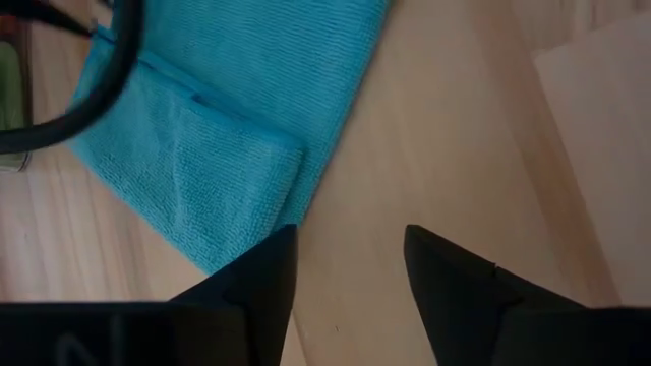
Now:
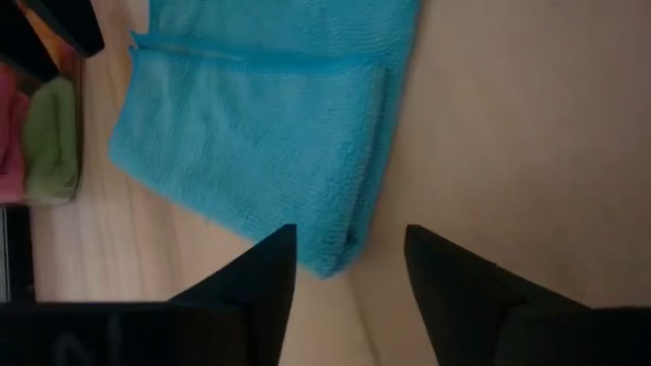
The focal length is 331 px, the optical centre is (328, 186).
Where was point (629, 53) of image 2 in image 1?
[487, 150]
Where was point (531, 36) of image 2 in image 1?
[432, 119]
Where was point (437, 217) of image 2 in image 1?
[354, 240]
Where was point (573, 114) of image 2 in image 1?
[449, 184]
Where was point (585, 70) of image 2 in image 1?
[461, 155]
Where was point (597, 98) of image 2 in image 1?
[465, 176]
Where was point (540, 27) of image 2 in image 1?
[439, 115]
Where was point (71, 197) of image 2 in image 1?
[21, 167]
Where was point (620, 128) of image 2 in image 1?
[475, 200]
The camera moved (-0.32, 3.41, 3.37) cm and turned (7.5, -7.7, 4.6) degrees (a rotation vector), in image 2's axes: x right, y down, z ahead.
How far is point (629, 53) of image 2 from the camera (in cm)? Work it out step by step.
Match in image 1: (487, 150)
Lens distortion: small
Without the rotation = (487, 150) rotated by (-7.5, 7.7, -4.6) degrees = (542, 177)
Disparity in y = 177 - 53 = 124 px
Pixels from centre = 177 - 186 = -9 px
Depth = (focal length · move down - pixels from centre · move ahead) / disparity = (331 · 3.41 - (-9) · 3.37) / 124 = (1128.71 - (-30.33)) / 124 = 1159.04 / 124 = 9.3 cm
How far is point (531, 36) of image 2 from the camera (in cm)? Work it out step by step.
Match in image 1: (432, 119)
Lens distortion: small
Without the rotation = (432, 119) rotated by (-7.5, 7.7, -4.6) degrees = (476, 151)
Disparity in y = 151 - 36 = 115 px
Pixels from centre = 151 - 186 = -35 px
Depth = (focal length · move down - pixels from centre · move ahead) / disparity = (331 · 3.41 - (-35) · 3.37) / 115 = (1128.71 - (-117.95)) / 115 = 1246.66 / 115 = 10.8 cm
